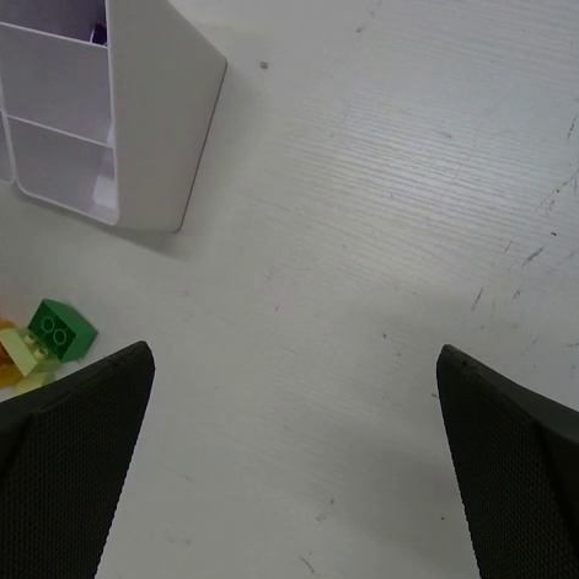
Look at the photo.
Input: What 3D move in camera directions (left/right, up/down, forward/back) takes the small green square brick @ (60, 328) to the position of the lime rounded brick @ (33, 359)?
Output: 0.8 inches left / 1.0 inches down / 0.1 inches back
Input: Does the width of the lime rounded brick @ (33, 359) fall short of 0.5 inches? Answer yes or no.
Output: no
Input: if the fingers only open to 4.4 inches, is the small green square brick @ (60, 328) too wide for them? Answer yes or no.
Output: no
